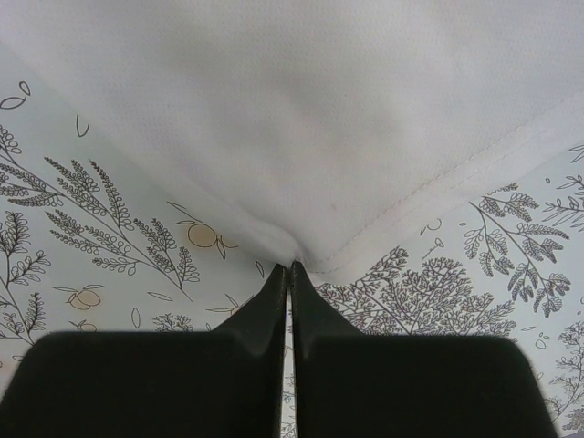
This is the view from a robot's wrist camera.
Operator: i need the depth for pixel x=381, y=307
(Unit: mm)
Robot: 172 mm
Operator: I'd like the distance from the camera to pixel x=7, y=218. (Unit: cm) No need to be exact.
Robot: 13 cm
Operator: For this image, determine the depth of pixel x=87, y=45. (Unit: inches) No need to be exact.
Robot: 4 in
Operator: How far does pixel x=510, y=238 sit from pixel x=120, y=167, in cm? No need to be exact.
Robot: 16 cm
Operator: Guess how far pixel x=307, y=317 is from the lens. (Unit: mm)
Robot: 88 mm
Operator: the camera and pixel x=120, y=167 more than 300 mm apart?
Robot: no
